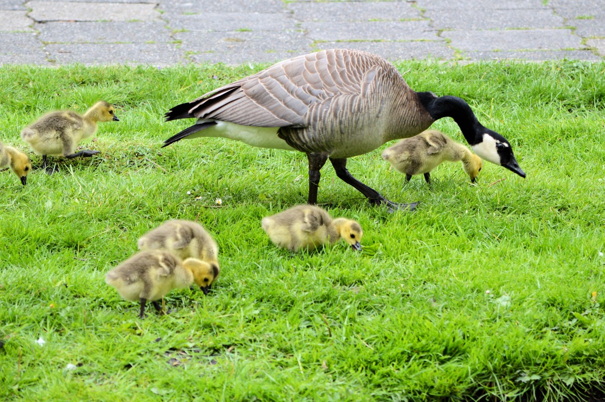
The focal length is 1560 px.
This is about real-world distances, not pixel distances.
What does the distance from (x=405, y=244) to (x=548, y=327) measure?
1498mm

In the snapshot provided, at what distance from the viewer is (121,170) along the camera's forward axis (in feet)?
35.8

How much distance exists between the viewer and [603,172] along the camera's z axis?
1093 cm

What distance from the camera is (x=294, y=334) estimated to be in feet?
24.5

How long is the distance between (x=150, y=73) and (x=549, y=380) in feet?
22.7

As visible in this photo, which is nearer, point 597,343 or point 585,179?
point 597,343

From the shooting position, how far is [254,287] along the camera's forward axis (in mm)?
8092

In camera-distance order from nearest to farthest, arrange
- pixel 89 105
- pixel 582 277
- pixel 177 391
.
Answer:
1. pixel 177 391
2. pixel 582 277
3. pixel 89 105

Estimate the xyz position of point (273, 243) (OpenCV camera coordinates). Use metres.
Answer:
(-0.17, 0.25, 9.03)

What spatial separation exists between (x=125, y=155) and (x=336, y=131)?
8.50ft

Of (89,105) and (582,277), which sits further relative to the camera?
(89,105)

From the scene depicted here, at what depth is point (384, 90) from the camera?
9338 millimetres

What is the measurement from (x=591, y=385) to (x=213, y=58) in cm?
784

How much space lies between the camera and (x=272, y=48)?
1486 cm

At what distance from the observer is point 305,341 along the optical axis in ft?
24.3

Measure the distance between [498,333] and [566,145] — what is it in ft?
14.7

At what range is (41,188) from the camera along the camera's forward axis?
10210 millimetres

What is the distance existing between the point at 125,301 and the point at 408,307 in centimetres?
144

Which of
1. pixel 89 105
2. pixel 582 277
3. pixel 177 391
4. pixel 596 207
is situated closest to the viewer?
pixel 177 391

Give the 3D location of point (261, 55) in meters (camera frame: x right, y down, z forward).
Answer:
(-0.38, -1.35, 14.50)

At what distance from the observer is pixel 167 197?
10082 mm

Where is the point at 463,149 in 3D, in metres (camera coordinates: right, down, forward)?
(1.07, -0.34, 10.45)

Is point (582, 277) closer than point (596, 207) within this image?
Yes
